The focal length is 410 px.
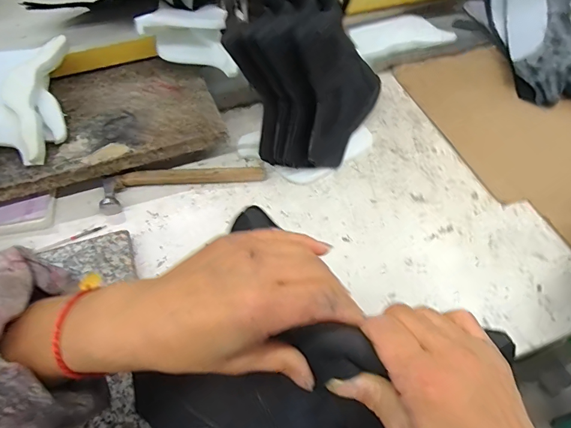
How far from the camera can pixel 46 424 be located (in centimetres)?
24.4

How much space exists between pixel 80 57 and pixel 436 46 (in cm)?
67.8

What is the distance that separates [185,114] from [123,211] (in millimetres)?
178

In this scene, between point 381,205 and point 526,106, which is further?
point 526,106

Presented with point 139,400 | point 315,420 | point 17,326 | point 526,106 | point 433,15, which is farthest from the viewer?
point 433,15

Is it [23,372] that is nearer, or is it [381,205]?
[23,372]

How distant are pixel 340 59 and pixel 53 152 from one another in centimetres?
43.2

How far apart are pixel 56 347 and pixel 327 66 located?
48.2cm

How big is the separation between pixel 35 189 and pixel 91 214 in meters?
0.079

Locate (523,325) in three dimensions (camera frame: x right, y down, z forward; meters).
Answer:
(0.283, 0.133, 0.489)

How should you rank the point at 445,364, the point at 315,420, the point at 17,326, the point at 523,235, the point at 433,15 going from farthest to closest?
1. the point at 433,15
2. the point at 523,235
3. the point at 315,420
4. the point at 17,326
5. the point at 445,364

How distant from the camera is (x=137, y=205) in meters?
0.594

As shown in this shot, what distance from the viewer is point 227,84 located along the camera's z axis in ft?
2.423

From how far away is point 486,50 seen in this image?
2.627ft

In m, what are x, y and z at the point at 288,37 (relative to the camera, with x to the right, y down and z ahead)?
(0.003, -0.225, 0.523)

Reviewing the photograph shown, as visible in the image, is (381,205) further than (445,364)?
Yes

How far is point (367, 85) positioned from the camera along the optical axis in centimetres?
63.8

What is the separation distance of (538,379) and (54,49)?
1337 mm

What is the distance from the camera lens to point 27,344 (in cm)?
23.1

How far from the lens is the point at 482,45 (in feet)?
2.666

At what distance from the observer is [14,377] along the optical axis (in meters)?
0.215

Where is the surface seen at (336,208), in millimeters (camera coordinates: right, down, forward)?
(74, -8, 592)

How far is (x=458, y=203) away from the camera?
0.596m
